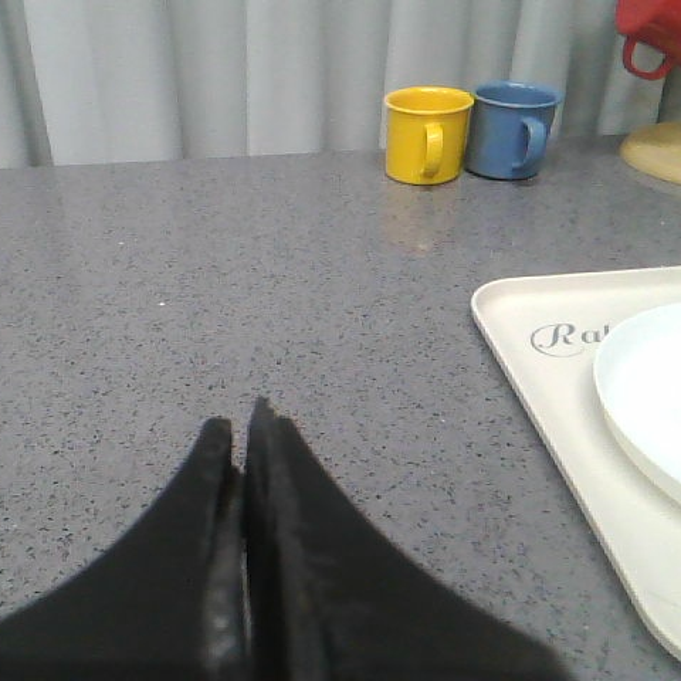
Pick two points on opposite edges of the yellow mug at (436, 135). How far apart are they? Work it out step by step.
Actual size ≈ 6.6 cm
Edges: (388, 135), (466, 135)
Size in the image = 466 − 388 = 78 px
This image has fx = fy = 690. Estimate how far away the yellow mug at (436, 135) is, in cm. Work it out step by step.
Depth = focal length × actual size / size in the image = 690 × 6.6 / 78 = 58.4 cm
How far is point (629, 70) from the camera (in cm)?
59.0
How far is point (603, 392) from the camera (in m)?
0.348
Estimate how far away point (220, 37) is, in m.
0.665
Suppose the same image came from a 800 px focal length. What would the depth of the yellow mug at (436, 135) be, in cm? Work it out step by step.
Depth = focal length × actual size / size in the image = 800 × 6.6 / 78 = 67.7 cm
